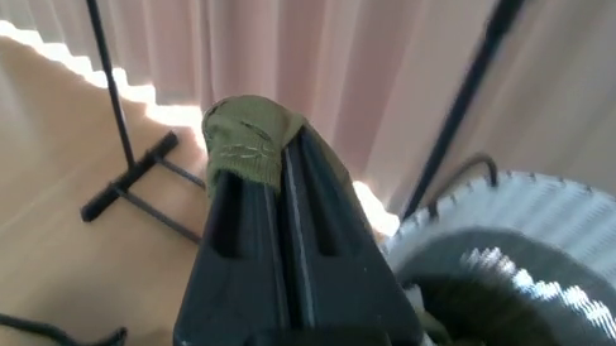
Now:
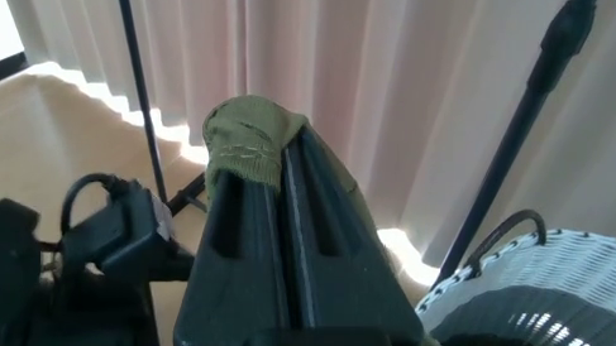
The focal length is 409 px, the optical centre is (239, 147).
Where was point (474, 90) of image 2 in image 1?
[435, 40]
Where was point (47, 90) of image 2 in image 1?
[1, 51]
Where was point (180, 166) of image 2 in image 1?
[146, 126]
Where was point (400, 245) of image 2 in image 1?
[364, 196]
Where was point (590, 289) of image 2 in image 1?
[534, 226]
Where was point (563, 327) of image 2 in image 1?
[509, 262]
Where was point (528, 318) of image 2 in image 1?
[478, 256]
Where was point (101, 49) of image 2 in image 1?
[57, 6]
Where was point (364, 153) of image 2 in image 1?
[329, 107]
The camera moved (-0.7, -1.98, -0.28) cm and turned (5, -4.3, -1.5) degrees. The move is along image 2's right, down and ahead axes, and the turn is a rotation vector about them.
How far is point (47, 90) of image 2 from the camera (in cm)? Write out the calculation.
In image 1: (1, 51)
Lens distortion: small
Corrected for the turn = (1, 51) rotated by (-5, 4.3, 1.5) degrees = (46, 86)
Shift in y = 86 - 90 = -4 px, too small to triangulate
Estimated depth: about 174.4 cm
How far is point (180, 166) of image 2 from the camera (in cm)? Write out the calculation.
In image 1: (146, 126)
Lens distortion: small
Corrected for the turn = (146, 126) rotated by (-5, 4.3, 1.5) degrees = (178, 160)
Shift in y = 160 - 166 = -6 px, too small to triangulate
Estimated depth: about 133.2 cm
